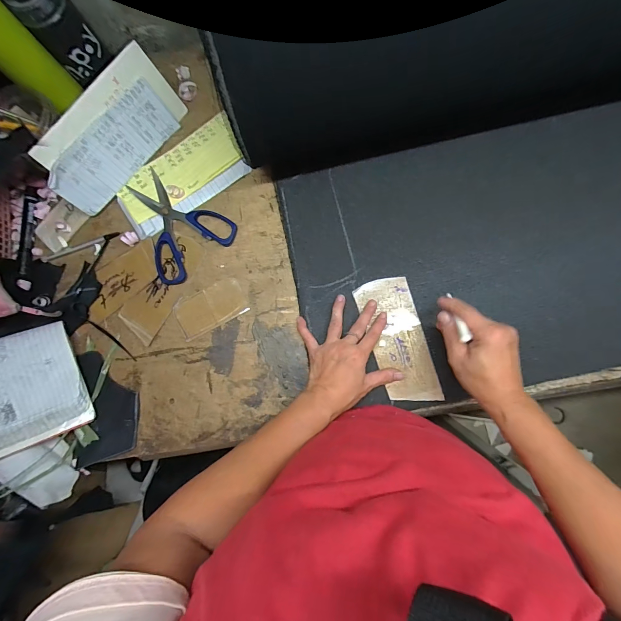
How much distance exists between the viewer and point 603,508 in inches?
10.23

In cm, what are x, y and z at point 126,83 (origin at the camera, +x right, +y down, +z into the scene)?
(-24.5, -30.4, 43.9)

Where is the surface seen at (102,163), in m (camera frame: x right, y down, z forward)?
(-0.295, -0.209, 0.466)

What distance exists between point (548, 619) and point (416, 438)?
158mm

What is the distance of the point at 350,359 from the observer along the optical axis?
39.5 centimetres

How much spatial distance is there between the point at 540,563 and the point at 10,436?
55.8 cm

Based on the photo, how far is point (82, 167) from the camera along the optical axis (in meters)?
0.452

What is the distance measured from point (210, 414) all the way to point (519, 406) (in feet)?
1.200

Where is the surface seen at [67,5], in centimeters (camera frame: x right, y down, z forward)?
(-31.7, -39.7, 42.8)

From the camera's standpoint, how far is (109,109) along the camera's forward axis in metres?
0.443

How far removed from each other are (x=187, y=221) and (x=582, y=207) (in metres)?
0.546

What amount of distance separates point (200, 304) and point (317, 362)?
0.617 feet

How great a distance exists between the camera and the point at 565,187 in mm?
447

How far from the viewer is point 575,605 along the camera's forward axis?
168mm

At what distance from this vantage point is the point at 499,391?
32.1 centimetres

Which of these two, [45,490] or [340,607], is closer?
[340,607]

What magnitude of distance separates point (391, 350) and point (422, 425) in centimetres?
10.5

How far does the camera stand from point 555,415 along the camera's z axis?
3.659ft

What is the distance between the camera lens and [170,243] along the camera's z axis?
1.567 ft

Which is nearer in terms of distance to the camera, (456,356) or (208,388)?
(456,356)

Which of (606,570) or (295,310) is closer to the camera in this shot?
(606,570)

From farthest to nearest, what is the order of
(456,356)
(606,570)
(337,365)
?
(337,365), (456,356), (606,570)

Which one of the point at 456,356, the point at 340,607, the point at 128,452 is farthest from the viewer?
the point at 128,452
